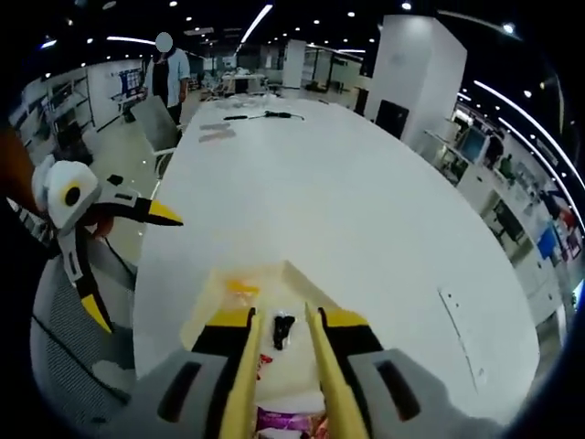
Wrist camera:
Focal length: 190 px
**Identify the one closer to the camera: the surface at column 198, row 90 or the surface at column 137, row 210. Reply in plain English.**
Looking at the surface at column 198, row 90 and the surface at column 137, row 210, the camera sits closer to the surface at column 137, row 210.

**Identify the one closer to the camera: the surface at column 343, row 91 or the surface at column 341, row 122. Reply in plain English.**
Looking at the surface at column 343, row 91 and the surface at column 341, row 122, the camera sits closer to the surface at column 341, row 122.

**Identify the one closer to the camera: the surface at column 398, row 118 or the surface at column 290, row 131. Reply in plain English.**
Looking at the surface at column 398, row 118 and the surface at column 290, row 131, the camera sits closer to the surface at column 290, row 131.

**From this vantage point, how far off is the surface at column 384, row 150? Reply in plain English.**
The z-distance from the camera to the surface at column 384, row 150 is 766 mm.

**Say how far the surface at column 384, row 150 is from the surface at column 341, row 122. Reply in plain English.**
The distance from the surface at column 384, row 150 to the surface at column 341, row 122 is 364 mm.

